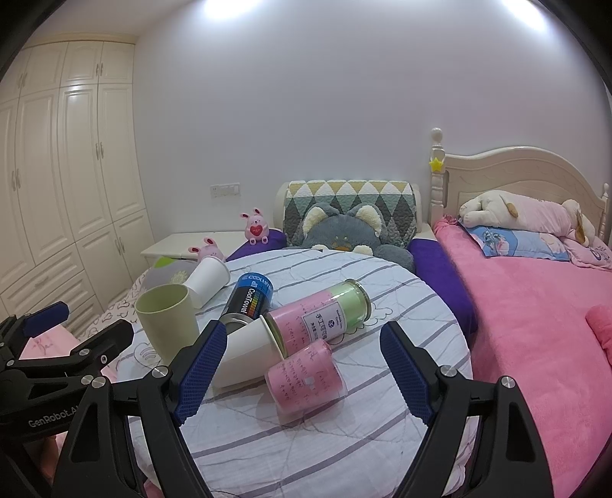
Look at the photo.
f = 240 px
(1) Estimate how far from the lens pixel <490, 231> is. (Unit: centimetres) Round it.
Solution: 81
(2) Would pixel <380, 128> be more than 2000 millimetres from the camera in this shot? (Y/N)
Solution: N
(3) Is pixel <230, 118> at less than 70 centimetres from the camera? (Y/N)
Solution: N
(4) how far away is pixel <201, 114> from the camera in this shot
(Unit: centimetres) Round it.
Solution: 125
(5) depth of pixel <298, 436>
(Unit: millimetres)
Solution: 191
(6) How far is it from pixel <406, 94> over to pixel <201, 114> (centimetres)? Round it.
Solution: 127
